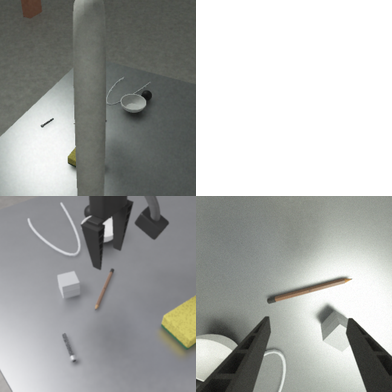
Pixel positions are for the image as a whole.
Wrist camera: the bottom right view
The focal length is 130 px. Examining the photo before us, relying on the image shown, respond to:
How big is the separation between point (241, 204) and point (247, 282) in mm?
91

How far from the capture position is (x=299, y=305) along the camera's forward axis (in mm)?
198

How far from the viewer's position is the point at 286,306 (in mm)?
201

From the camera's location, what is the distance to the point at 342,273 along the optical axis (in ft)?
0.563

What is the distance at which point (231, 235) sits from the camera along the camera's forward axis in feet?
0.548

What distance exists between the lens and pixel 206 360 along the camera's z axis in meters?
0.249

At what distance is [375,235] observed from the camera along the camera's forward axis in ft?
0.490

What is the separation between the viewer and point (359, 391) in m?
0.271

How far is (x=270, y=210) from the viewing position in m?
0.151

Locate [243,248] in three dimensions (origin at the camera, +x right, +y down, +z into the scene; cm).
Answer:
(-6.3, -5.7, 17.2)

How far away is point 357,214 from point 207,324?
0.268 m

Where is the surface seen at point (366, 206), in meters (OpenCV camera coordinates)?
(0.081, -0.097, 0.139)
